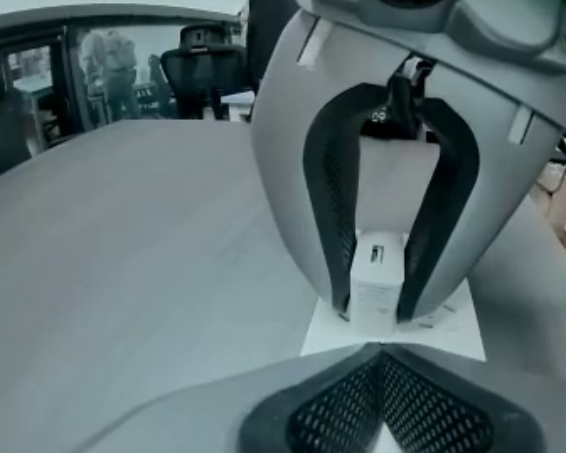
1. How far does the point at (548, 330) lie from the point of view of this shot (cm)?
9.5cm
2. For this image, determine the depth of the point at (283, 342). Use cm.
13.1cm
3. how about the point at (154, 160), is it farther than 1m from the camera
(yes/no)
No
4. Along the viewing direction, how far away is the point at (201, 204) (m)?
0.263m
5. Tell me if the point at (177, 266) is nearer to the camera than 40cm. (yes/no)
Yes
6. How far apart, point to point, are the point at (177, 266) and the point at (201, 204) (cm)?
8.8cm
